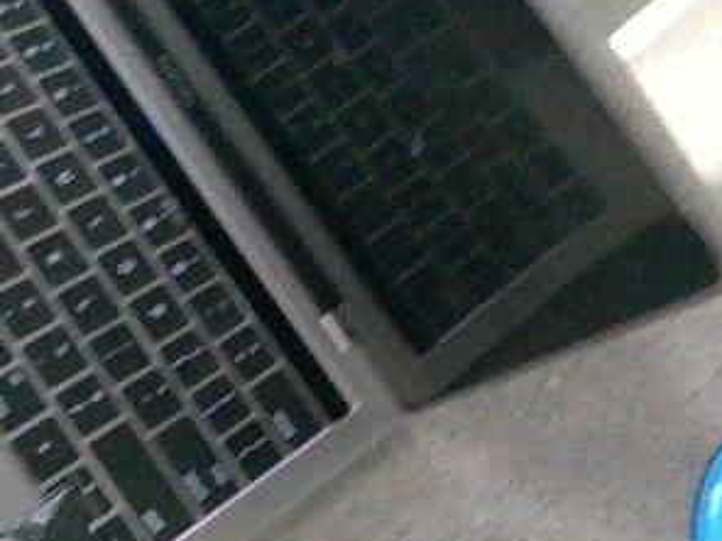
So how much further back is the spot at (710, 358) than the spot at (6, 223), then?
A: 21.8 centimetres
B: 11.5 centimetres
B
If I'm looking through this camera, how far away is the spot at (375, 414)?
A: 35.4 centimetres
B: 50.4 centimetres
A
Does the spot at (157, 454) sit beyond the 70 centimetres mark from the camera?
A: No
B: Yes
A
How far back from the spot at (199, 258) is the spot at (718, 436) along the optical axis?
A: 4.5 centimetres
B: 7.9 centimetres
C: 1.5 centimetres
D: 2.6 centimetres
B
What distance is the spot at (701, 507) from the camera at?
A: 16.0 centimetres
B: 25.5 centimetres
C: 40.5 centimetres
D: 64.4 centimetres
C
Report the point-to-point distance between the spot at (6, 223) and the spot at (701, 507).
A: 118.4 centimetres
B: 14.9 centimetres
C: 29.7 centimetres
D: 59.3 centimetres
C
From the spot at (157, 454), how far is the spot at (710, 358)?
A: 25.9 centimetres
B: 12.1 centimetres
A
